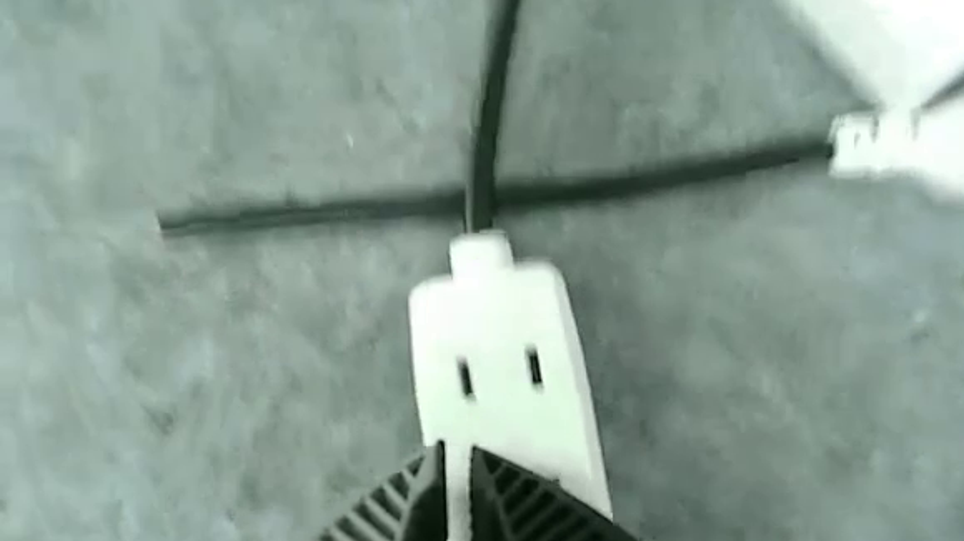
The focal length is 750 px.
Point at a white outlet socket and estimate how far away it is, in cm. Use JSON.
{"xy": [501, 367], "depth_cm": 12.8}
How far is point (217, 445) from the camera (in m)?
0.144
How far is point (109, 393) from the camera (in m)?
0.144
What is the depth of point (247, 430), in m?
0.145
